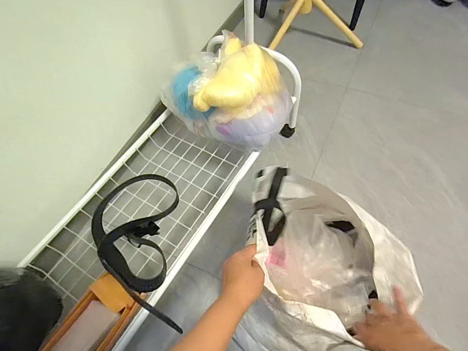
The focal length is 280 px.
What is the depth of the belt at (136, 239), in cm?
59.3
